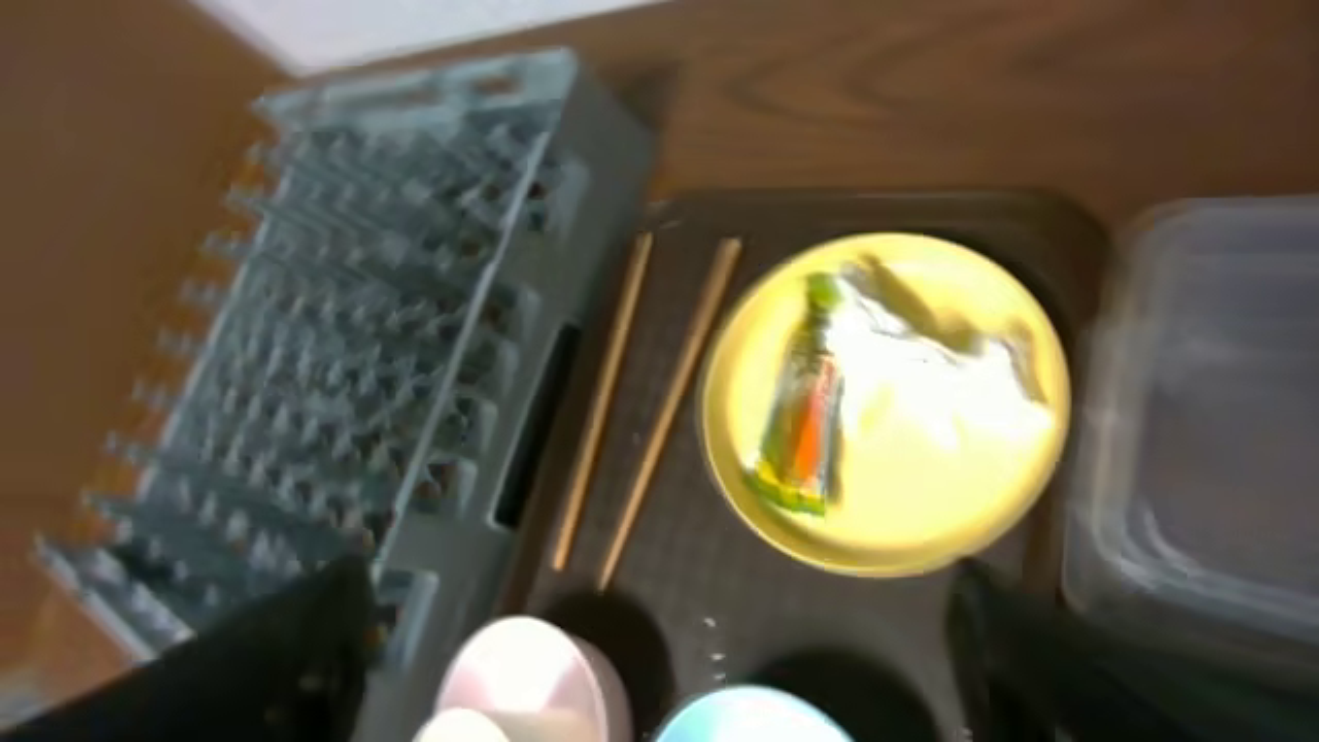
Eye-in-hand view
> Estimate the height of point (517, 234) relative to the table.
79 millimeters
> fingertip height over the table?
263 millimeters
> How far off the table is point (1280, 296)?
0 millimeters
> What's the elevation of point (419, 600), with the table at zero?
44 millimeters
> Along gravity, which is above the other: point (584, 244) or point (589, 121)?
point (589, 121)
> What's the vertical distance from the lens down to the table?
352 millimeters
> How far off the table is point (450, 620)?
15 millimeters
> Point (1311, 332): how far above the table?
0 millimeters
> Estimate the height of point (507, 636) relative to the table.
26 millimeters
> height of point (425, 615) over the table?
35 millimeters
